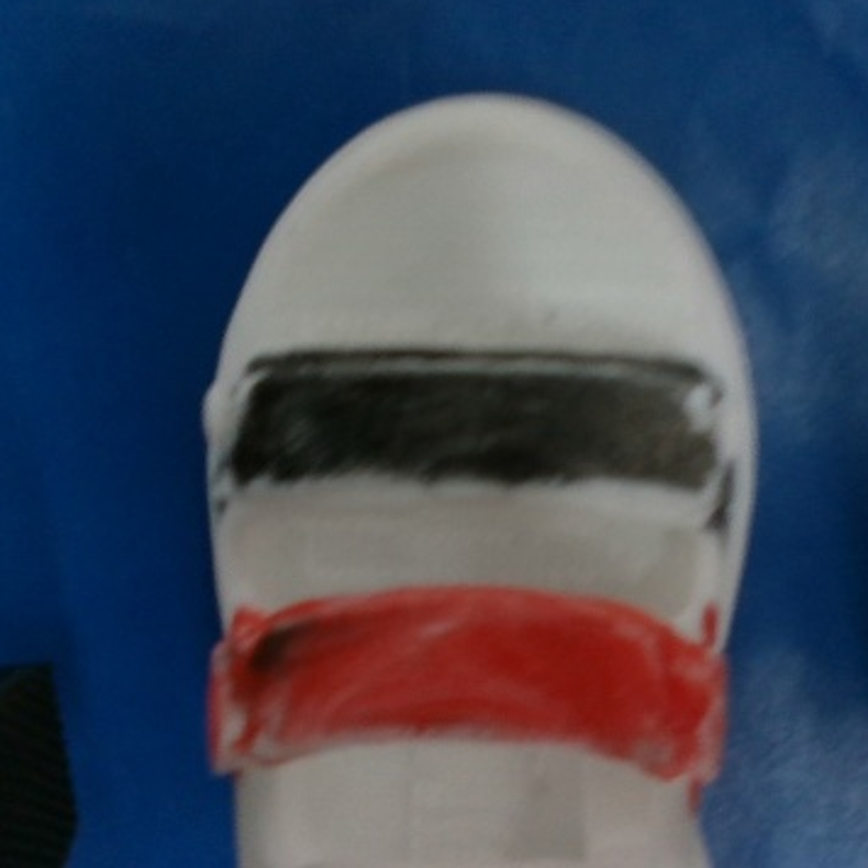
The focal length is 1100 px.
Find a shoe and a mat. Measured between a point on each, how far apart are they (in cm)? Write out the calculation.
Shoe: pixel (476, 552), depth ≈ 10.5 cm
Mat: pixel (3, 235), depth ≈ 12.2 cm
Offset in the image plane ≈ 6.2 cm
Depth offset = 12.2 − 10.5 = 1.7 cm
Distance = √(offset in the image plane² + depth offset²) = √(6.2² + 1.7²) = 6.4 cm
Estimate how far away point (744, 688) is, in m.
0.133
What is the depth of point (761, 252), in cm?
12.2
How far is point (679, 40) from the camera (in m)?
0.116
